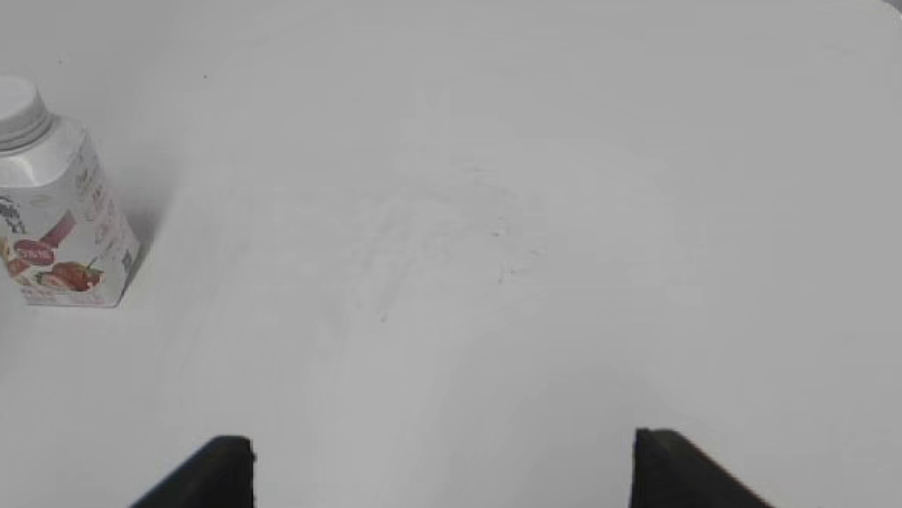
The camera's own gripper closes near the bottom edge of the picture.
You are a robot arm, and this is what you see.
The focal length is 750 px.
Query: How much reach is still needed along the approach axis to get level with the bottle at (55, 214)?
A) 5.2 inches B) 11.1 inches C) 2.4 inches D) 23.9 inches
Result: B
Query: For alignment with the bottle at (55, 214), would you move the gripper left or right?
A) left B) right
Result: A
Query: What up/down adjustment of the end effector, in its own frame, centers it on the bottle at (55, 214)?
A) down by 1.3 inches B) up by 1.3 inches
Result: A
